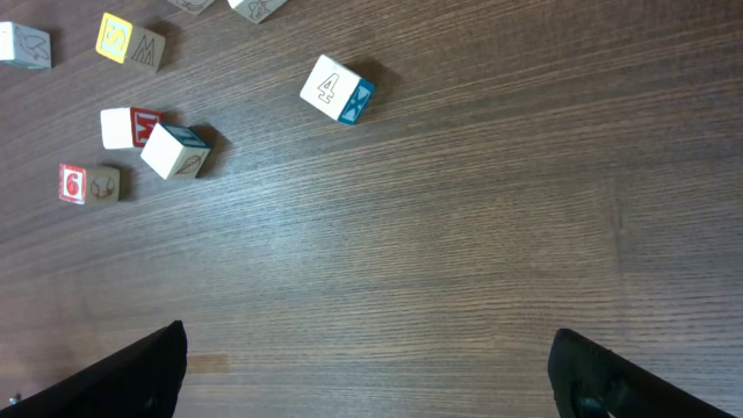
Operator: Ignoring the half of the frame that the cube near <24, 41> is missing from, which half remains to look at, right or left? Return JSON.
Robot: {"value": "left"}
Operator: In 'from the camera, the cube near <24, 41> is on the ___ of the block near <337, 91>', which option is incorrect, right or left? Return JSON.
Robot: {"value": "right"}
